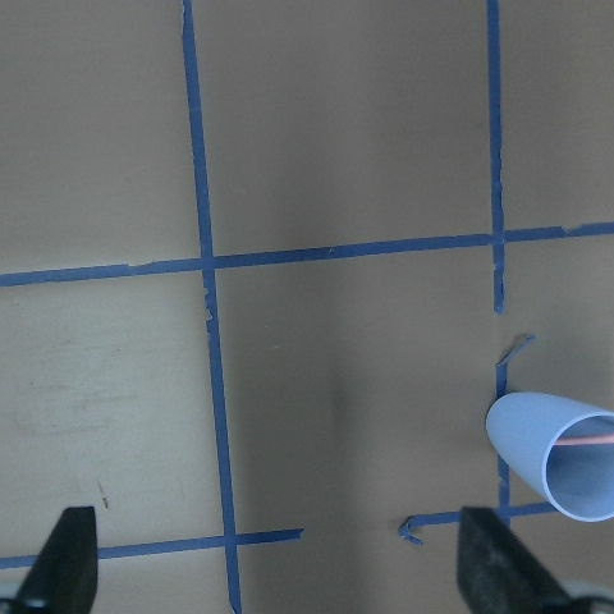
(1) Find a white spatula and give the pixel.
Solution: I don't see the white spatula anywhere in the frame.
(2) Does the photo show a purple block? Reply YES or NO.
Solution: NO.
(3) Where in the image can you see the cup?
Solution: (563, 458)
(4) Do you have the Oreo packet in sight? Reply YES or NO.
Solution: NO.
